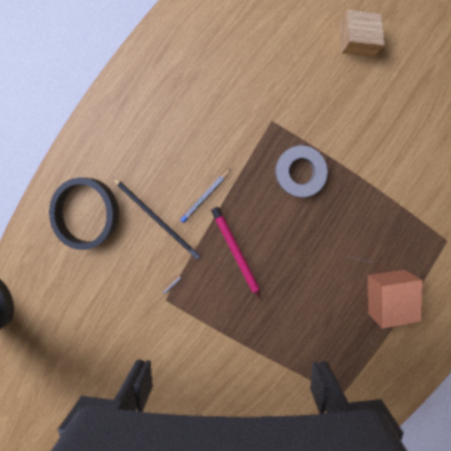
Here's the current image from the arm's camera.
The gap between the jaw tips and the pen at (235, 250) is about twenty-eight centimetres.
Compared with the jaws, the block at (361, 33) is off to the right.
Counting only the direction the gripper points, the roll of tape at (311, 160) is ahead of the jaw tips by twenty-seven centimetres.
